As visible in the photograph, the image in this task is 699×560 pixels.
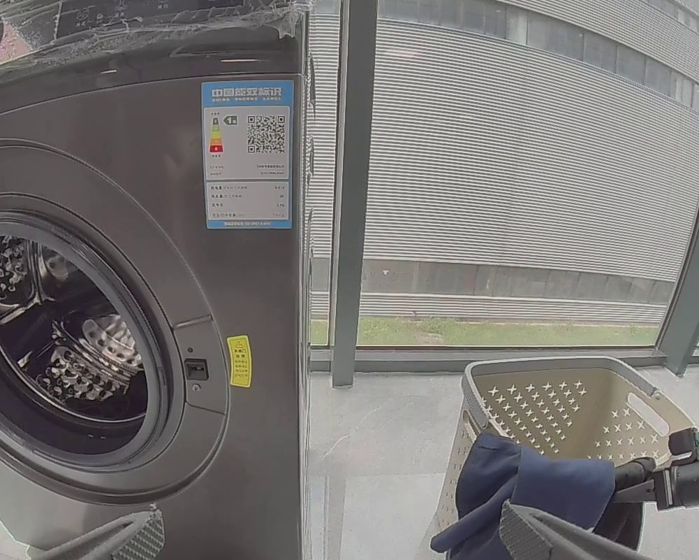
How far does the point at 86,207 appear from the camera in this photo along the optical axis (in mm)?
266

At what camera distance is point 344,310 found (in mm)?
1016

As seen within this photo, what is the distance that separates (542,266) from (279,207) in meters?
1.19

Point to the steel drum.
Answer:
(59, 335)

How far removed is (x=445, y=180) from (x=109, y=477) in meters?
1.08

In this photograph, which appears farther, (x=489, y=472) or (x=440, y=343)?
(x=440, y=343)

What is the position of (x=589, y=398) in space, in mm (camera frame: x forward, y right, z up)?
(648, 501, -229)

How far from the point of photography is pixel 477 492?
0.41 metres

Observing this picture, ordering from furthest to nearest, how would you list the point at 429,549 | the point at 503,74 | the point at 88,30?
the point at 503,74
the point at 429,549
the point at 88,30

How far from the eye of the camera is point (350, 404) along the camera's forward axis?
1.01 m

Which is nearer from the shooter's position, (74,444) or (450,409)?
(74,444)

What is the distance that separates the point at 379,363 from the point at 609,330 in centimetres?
102.8

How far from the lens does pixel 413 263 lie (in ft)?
3.81

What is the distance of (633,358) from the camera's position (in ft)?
4.30

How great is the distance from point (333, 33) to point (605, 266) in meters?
1.22

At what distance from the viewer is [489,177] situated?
1.09 meters

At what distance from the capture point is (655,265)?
49.92 inches

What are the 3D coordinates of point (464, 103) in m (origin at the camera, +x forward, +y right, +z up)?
(1.009, 0.336, 0.522)
